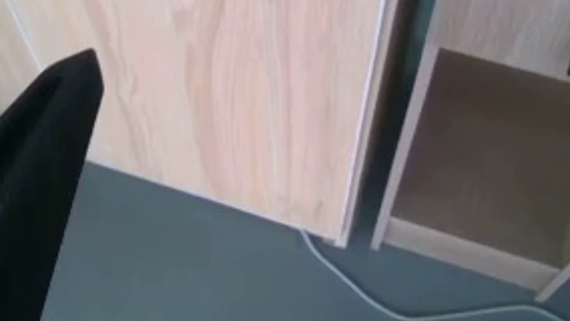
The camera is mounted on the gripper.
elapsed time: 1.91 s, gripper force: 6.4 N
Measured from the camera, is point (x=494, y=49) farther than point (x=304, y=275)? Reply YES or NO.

NO

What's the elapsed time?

The elapsed time is 1.91 s.

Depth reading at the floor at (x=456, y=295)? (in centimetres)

107.7 cm from the camera.

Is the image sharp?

No, it looks rather soft and slightly blurry.

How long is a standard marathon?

A standard marathon is about 42.2 kilometres long.

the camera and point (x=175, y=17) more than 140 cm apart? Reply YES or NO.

NO

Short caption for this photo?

Wooden furniture and a pale cable

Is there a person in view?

No, nobody is visible.

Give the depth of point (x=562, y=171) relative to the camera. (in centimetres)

The camera is 104.4 cm from point (x=562, y=171).

